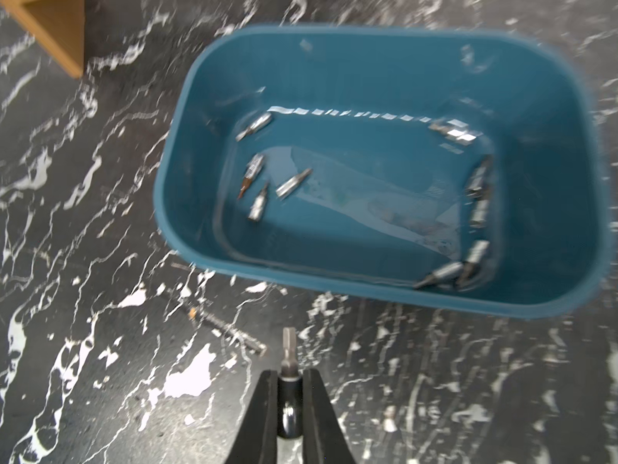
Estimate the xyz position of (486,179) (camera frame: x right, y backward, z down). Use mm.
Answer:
(136, -211, -38)

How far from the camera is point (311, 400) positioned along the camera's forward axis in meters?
0.076

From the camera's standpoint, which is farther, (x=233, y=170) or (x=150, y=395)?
(x=233, y=170)

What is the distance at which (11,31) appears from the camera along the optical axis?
0.285m

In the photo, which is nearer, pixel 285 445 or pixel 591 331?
pixel 285 445

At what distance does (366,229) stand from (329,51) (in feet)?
0.415

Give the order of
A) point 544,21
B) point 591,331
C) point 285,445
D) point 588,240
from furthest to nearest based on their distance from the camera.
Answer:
point 544,21
point 591,331
point 285,445
point 588,240

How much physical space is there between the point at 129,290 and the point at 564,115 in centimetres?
31.8

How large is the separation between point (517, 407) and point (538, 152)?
15.5 cm

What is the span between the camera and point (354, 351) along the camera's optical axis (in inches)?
7.36

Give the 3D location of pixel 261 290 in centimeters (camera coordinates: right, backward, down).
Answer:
(-3.8, -19.9, 4.2)

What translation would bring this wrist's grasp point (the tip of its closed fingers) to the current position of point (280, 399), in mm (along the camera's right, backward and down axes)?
(-2, 15, -3)

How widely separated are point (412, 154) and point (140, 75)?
0.283m

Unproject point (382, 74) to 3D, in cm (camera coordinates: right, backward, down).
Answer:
(5.6, -20.7, -11.4)

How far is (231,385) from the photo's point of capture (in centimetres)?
18.1

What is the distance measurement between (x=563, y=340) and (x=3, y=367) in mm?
414

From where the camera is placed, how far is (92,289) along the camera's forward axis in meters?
0.200

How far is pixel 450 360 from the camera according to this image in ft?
0.610

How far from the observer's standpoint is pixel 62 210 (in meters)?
0.220

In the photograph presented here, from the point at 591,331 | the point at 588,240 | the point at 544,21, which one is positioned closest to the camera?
the point at 588,240

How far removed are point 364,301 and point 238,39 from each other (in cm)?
20.0

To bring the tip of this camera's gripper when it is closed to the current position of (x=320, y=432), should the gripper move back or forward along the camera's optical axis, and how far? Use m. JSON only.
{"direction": "back", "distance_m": 0.030}

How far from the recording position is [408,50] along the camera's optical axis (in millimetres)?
189

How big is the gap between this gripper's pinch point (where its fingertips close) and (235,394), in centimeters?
11.1

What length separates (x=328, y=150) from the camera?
230 millimetres

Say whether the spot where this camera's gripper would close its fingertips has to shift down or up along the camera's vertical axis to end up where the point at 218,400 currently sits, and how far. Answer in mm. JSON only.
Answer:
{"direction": "down", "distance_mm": 59}
